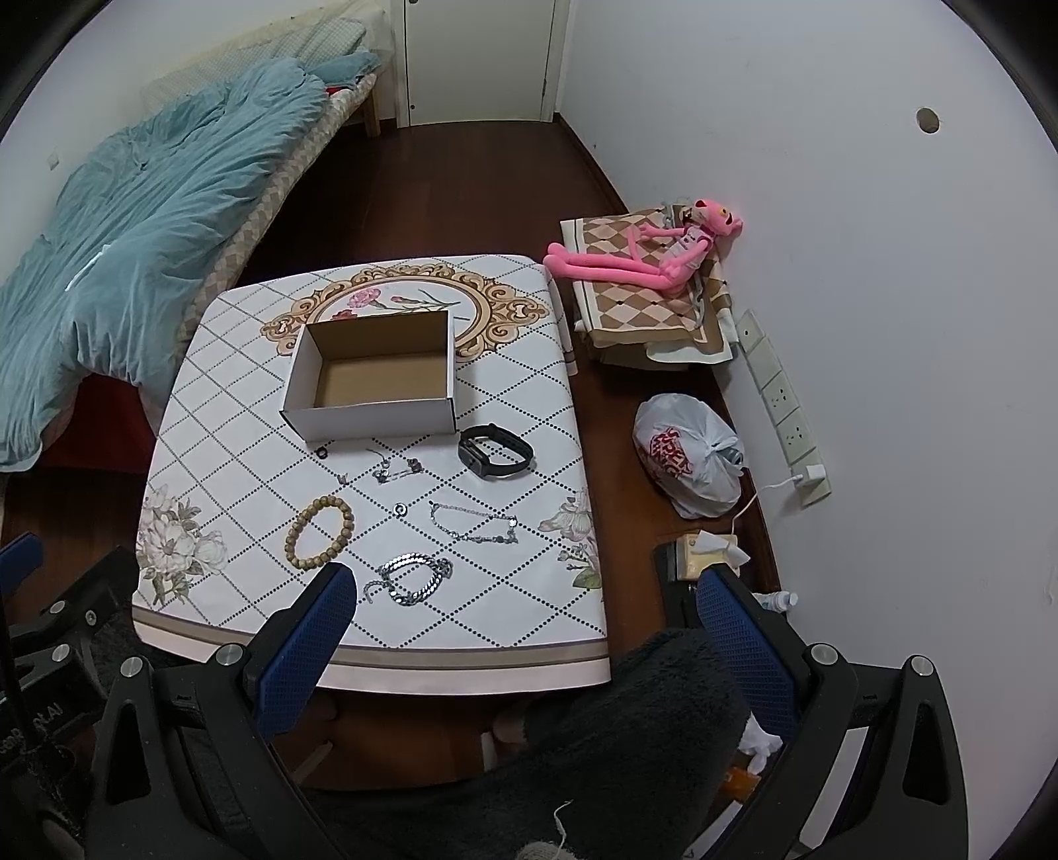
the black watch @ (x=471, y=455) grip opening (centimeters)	7.6
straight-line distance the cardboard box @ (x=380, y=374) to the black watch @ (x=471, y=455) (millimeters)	166
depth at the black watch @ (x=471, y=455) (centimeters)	39.5
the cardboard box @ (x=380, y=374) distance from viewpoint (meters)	0.460
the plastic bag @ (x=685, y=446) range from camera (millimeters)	753
